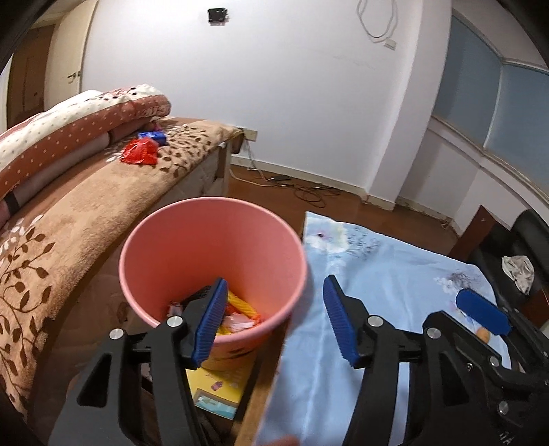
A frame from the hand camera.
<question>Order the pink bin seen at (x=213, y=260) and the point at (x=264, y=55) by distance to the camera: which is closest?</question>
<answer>The pink bin seen at (x=213, y=260) is nearer the lens.</answer>
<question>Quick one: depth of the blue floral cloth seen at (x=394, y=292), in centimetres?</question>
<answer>The depth is 28.0 centimetres.</answer>
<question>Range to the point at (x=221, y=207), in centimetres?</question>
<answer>Depth: 31.4 centimetres.</answer>
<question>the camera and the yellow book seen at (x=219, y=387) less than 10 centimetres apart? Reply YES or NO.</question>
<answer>NO</answer>
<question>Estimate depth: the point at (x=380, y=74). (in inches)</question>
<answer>Approximately 43.9 inches.</answer>
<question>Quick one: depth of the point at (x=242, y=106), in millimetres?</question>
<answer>Around 1413 millimetres.</answer>
